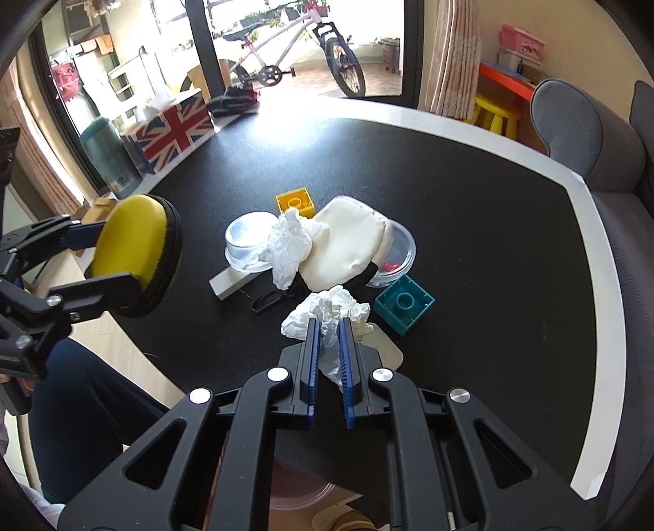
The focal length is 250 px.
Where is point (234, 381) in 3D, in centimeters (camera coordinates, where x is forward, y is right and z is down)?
(16.7, -6.9, 8.7)

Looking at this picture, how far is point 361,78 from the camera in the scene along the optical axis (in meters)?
1.398

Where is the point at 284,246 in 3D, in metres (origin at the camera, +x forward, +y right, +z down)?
(0.163, -0.028, -0.012)

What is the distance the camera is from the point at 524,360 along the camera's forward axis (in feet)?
0.484

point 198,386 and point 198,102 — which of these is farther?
point 198,102

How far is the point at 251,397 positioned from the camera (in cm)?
6.6

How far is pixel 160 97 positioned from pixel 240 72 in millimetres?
1201

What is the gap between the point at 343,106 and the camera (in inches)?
16.20

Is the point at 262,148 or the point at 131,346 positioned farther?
the point at 131,346

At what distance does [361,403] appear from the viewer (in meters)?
0.069

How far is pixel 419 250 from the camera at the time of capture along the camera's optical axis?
216 millimetres

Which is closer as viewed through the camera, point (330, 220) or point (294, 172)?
point (330, 220)

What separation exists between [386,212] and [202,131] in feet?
1.336

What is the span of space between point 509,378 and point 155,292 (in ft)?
0.797

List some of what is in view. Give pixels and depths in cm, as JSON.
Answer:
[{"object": "black bench", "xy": [491, 212], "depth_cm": 23.5}, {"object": "cream pouch", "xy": [348, 245], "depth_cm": 17.5}, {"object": "white card", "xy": [384, 346], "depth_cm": 16.6}, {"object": "teal block", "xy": [405, 304], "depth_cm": 17.2}]

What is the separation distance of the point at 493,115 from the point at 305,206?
1286 millimetres

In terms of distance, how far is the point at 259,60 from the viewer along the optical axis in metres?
1.105

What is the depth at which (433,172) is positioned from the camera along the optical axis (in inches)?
10.94
